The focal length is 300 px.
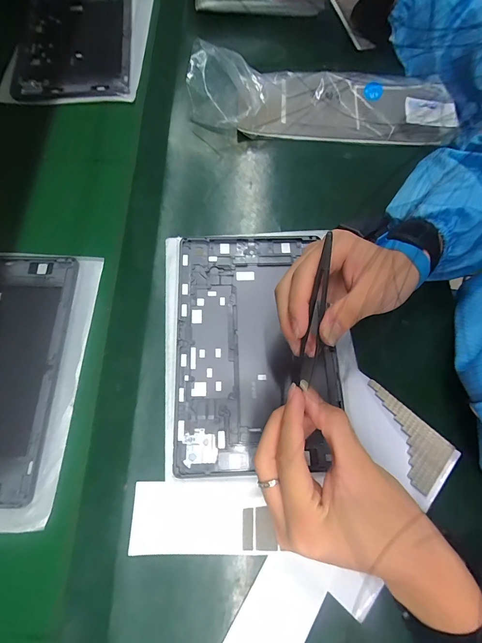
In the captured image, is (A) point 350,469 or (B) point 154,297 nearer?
(A) point 350,469

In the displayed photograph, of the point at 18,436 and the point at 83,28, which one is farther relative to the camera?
the point at 83,28

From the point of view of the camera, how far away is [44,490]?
273mm

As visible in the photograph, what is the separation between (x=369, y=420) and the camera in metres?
0.31

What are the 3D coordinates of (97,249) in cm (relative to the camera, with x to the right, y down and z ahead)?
(-17.0, -8.6, 35.9)

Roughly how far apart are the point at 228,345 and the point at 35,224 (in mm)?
291

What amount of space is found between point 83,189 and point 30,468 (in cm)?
32.0

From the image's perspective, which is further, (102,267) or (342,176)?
(342,176)

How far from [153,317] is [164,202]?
5.88 inches

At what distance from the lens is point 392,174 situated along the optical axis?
1.254 feet

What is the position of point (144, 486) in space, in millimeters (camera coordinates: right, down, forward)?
(-86, 148, 272)

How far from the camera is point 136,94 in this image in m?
0.42

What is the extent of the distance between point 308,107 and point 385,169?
0.12m

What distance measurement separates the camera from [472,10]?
34.4 cm

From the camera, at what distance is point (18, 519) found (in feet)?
0.86

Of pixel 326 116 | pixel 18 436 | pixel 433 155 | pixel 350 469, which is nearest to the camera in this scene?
pixel 350 469

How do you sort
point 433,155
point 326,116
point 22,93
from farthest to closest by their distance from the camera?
point 22,93 > point 326,116 > point 433,155

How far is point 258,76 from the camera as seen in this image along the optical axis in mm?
378

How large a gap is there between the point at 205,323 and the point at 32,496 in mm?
221

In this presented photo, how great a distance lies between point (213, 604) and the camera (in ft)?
0.82

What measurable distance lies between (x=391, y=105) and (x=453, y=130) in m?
0.08

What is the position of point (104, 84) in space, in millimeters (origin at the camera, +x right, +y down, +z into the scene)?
(-191, -331, 423)

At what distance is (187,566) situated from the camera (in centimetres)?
25.6
